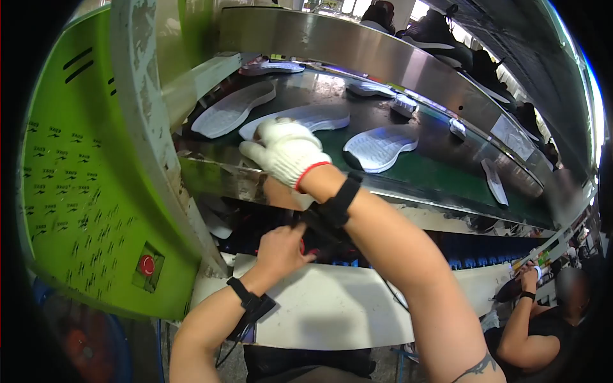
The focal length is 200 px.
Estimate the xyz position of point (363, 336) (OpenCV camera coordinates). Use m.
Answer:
(0.127, 0.407, 0.417)

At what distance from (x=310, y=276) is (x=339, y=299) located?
4.13 inches

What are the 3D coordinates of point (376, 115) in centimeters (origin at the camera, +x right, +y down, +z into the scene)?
(18.2, -22.2, 55.0)

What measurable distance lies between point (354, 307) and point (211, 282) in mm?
401

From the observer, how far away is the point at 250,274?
33.7cm

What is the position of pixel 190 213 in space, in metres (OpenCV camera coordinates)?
(-0.170, 0.033, 0.224)

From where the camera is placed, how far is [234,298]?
282mm

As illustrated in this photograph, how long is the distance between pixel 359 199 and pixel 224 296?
0.281m

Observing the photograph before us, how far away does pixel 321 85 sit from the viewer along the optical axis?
617mm

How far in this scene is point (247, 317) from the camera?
31.4 cm

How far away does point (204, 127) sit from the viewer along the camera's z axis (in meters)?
0.339

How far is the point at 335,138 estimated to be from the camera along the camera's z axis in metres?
0.413

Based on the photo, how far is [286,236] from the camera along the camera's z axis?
0.378 metres

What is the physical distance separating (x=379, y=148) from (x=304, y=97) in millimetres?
270

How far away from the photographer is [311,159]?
252mm

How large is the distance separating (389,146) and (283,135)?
10.95 inches

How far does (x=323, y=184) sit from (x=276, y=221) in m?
0.374

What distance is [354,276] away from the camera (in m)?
0.527
